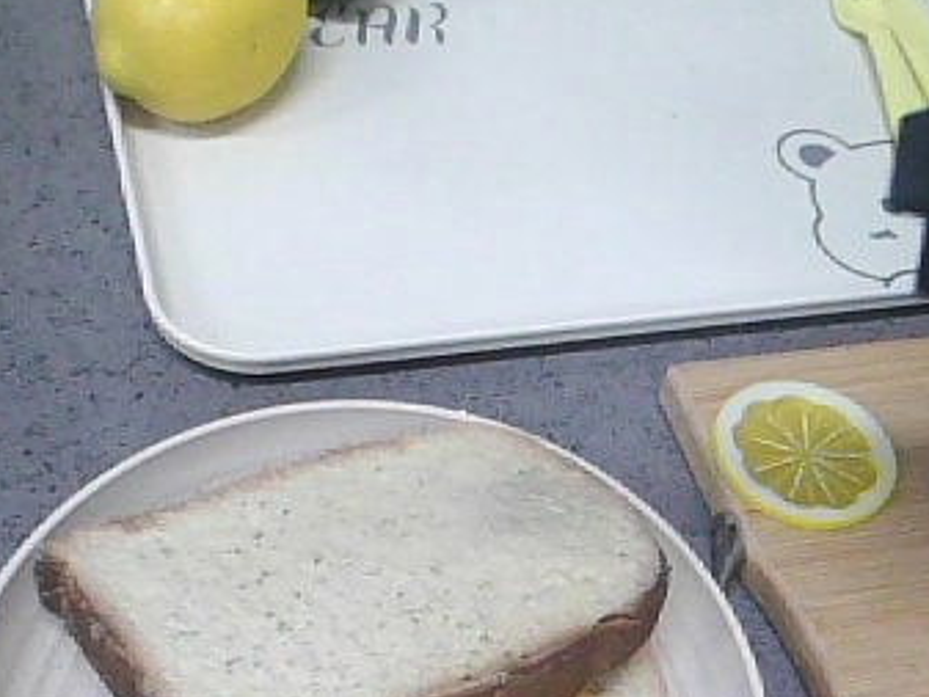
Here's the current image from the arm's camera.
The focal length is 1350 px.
Which is it in the photo: is the lemon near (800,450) to the left or to the right of the sandwich?
A: left B: right
B
For the sandwich to reach the white tray near (530,147), which vertical direction in the image does it need to move?
A: up B: down
A
I need the lemon at the white tray near (530,147). Do I move it left or right in the picture?
A: right B: left
B
Is the lemon narrow enough for gripper fingers that max out at 7 centimeters?
A: No B: Yes
B
On the screen, to get to the lemon, which vertical direction does the sandwich need to take?
A: down B: up
B
does moving the white tray near (530,147) to the sandwich mean bringing it closer to the camera or farther from the camera?
A: closer B: farther
A
